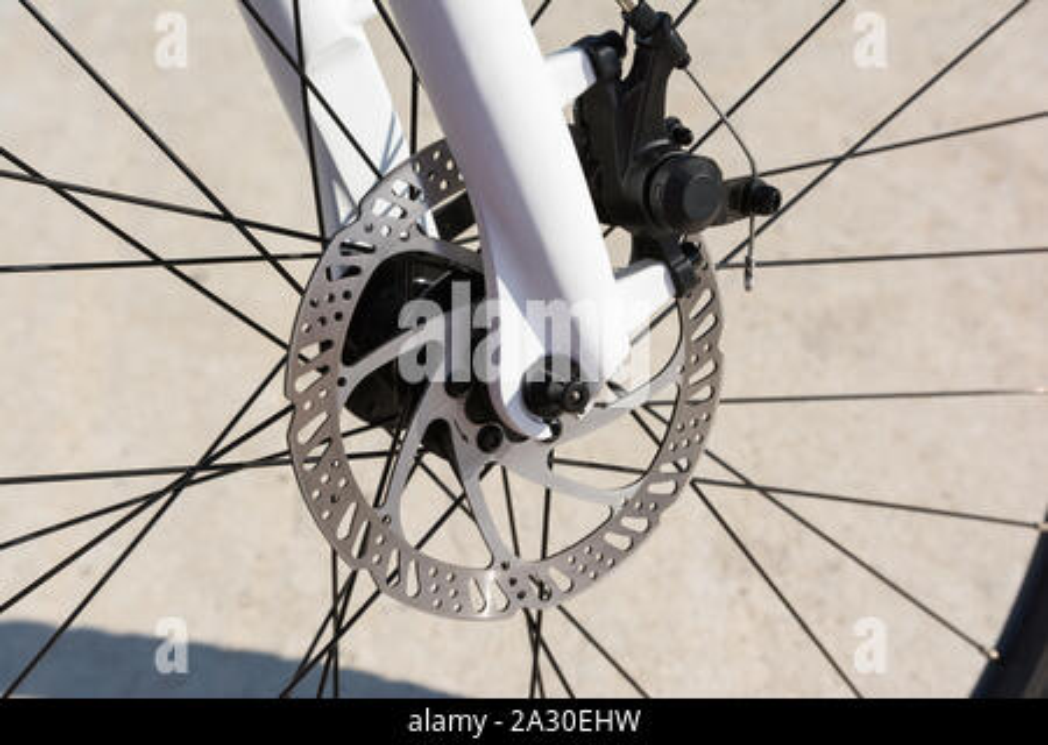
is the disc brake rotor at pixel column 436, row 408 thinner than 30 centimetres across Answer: Yes.
